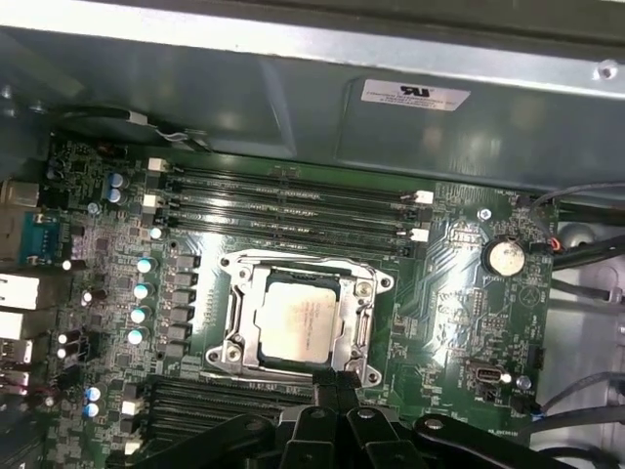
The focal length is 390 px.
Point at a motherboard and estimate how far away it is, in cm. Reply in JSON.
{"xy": [232, 276], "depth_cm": 22.7}
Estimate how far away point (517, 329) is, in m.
0.227
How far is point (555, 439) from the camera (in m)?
0.238
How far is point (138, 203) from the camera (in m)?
0.231
